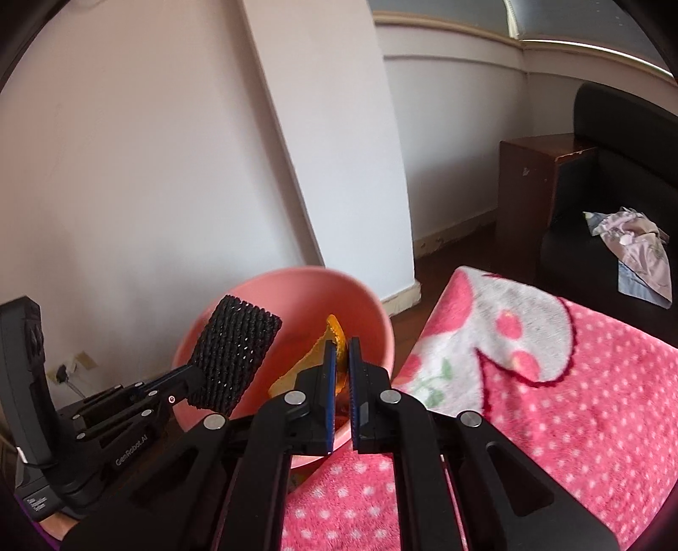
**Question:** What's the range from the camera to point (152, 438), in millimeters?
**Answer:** 87 mm

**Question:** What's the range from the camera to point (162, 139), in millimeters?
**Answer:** 461 mm

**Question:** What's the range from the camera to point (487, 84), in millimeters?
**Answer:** 761 mm

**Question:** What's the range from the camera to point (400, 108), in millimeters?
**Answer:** 744 mm

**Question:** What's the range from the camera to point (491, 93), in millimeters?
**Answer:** 792 mm

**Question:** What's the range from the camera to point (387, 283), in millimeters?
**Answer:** 827 mm

